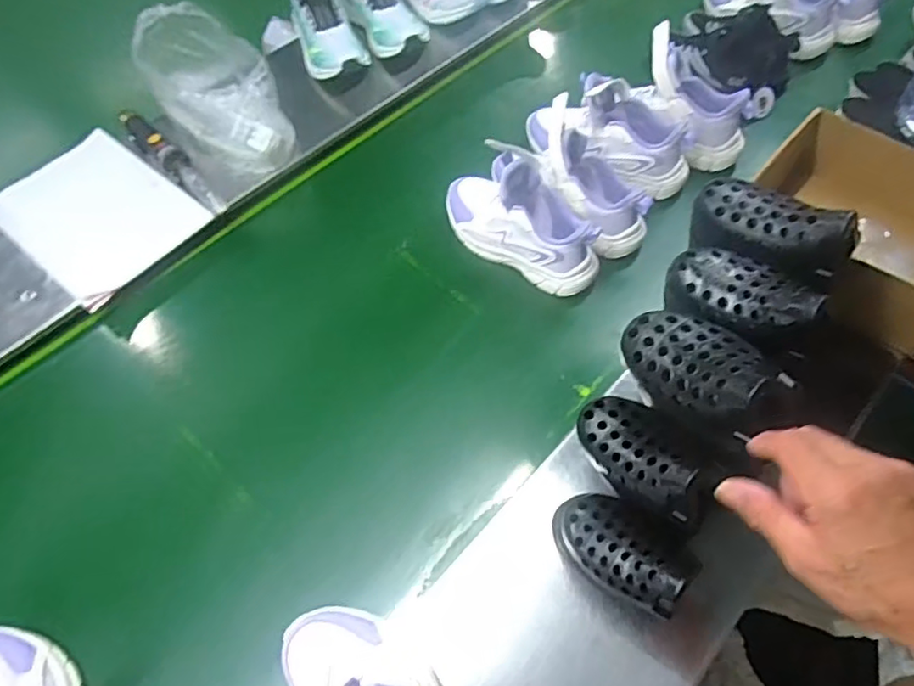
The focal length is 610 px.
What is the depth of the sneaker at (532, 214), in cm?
78.0
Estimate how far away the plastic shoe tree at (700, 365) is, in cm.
49.0
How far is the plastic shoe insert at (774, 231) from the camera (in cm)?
60.6
